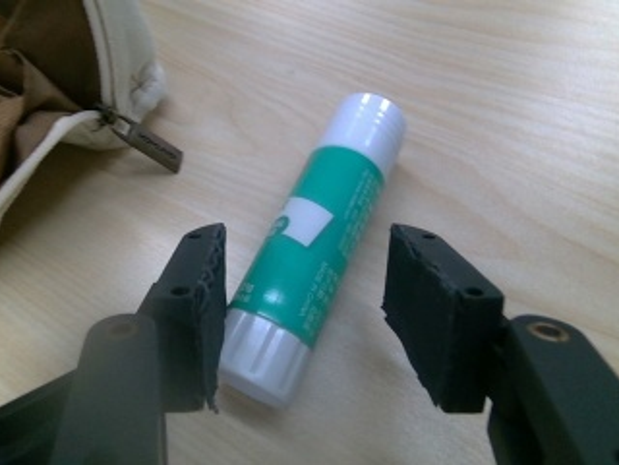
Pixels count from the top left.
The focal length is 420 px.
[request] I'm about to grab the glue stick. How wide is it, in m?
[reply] About 0.023 metres
